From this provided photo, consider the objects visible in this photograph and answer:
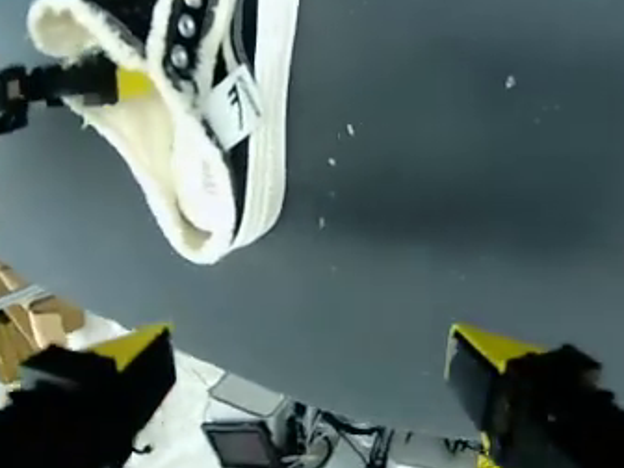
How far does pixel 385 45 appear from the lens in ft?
0.665

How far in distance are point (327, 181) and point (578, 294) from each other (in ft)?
0.573

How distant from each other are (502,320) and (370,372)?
0.332ft

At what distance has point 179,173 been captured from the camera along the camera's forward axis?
239mm

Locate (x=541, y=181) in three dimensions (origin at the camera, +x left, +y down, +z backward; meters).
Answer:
(-0.128, -0.026, -0.189)

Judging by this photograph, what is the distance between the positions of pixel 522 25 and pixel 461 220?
118 millimetres

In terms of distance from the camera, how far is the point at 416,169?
0.713ft

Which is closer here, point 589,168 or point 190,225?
point 589,168

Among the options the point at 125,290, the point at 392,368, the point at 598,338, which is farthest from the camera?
the point at 125,290

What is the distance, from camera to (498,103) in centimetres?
18.7

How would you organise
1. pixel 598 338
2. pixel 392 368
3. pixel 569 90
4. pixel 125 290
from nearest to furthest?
pixel 569 90
pixel 598 338
pixel 392 368
pixel 125 290

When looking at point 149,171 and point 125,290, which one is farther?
point 125,290

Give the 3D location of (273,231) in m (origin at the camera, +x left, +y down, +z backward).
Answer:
(0.026, -0.002, -0.268)

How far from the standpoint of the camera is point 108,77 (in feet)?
0.615

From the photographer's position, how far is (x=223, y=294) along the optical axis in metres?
0.305

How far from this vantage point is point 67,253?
404 millimetres

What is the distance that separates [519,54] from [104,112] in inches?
9.70

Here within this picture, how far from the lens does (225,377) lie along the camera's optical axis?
113.3cm

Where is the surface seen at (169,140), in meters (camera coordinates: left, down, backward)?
(0.092, -0.059, -0.234)

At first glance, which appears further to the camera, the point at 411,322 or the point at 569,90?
the point at 411,322

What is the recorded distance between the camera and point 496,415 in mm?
72

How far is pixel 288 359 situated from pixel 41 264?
392 millimetres

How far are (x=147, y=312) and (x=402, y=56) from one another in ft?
1.055
